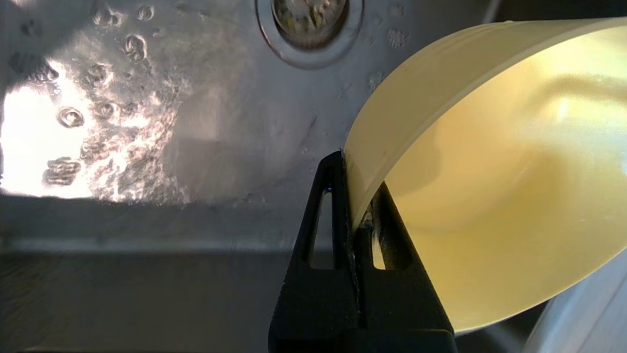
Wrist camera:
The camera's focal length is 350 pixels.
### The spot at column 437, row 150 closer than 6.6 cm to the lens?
No.

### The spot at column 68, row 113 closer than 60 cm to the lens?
Yes.

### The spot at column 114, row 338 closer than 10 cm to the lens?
No.

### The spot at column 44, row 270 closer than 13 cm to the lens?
No.

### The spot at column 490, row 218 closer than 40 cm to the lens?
Yes.

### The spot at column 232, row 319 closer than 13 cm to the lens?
No.

